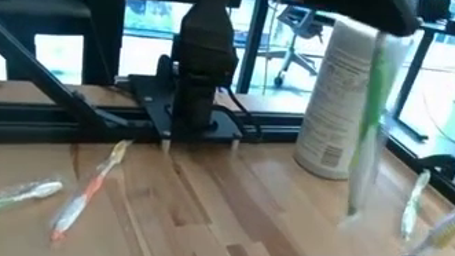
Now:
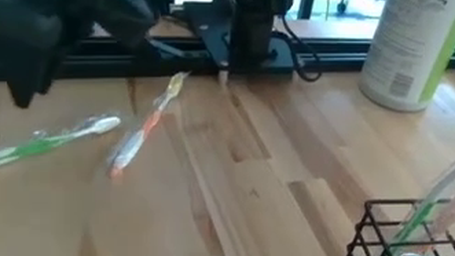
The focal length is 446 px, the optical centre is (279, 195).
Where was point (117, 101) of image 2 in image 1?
[59, 166]
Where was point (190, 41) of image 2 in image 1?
[134, 111]
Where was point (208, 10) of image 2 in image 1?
[152, 83]
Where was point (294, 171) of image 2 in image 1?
[234, 235]
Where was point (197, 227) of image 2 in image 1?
out of view
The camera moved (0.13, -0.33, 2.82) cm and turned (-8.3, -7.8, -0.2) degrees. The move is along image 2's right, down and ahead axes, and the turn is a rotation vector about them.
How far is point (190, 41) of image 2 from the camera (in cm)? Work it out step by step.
In image 1: (134, 111)
Lens distortion: small
Without the rotation = (134, 111) rotated by (8.3, 7.8, 0.2) degrees = (195, 45)
Disparity in x = 195 - 190 = 5 px, too small to triangulate
Depth by eye ≈ 61.2 cm
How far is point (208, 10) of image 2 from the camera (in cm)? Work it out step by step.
In image 1: (152, 83)
Lens distortion: small
Without the rotation = (152, 83) rotated by (8.3, 7.8, 0.2) degrees = (212, 15)
Disparity in y = 15 - 10 = 5 px, too small to triangulate
Depth by eye ≈ 68.5 cm
